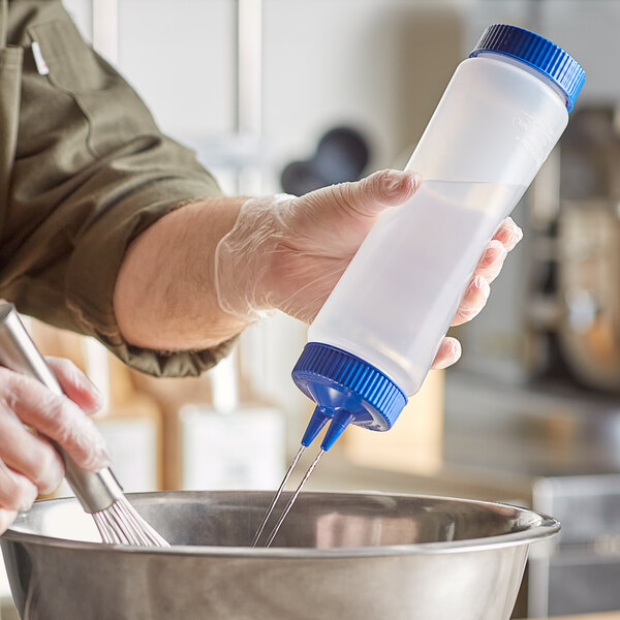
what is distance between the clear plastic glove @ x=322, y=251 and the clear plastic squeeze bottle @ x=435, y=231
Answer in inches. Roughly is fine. 6 in
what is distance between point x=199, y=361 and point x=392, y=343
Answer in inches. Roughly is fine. 13 in
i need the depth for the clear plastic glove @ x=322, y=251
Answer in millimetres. 984 mm
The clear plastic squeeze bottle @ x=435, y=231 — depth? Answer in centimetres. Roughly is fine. 85 cm
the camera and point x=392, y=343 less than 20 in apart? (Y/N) N
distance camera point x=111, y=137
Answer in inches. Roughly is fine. 46 in
